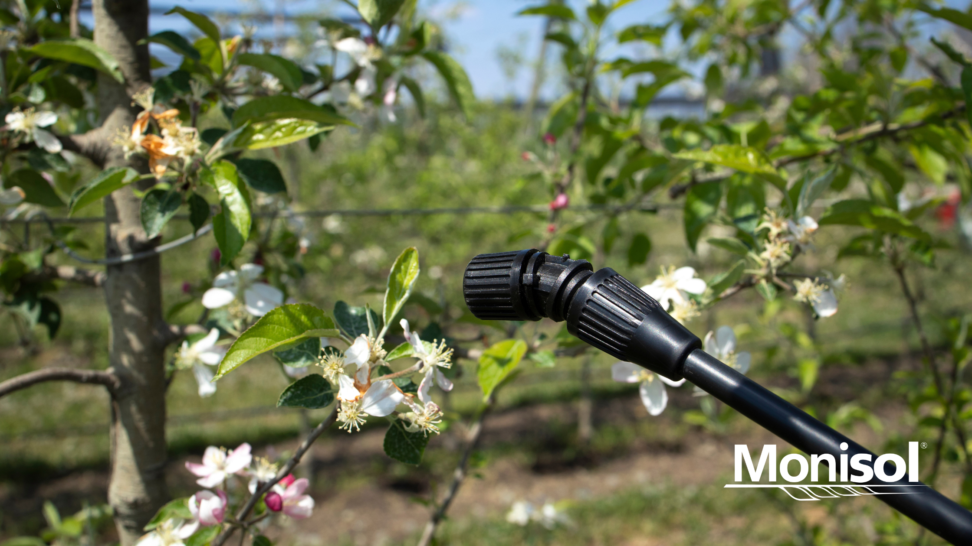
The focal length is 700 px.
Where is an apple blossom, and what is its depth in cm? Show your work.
Location: (248, 288)
Opposite edges: (206, 290), (283, 294)
Apparent span = √((283 - 206)² + (294 - 290)²) = 77 px
Physical span ≈ 4.6 cm
Distance from the camera = focal length · physical span / apparent span = 700 · 4.6 / 77 = 41.8 cm
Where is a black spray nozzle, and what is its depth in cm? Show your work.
Location: (579, 305)
Opposite edges: (467, 266), (696, 348)
Apparent span = √((696 - 467)² + (348 - 266)²) = 243 px
Physical span ≈ 9.3 cm
Distance from the camera = focal length · physical span / apparent span = 700 · 9.3 / 243 = 26.8 cm
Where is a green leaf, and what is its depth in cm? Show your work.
Location: (277, 333)
Opposite edges: (220, 362), (325, 313)
Apparent span = √((325 - 220)² + (362 - 313)²) = 116 px
Physical span ≈ 5.0 cm
Distance from the camera = focal length · physical span / apparent span = 700 · 5.0 / 116 = 30.2 cm
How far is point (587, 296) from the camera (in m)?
0.265
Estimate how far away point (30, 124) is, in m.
0.419
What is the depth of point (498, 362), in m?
0.386
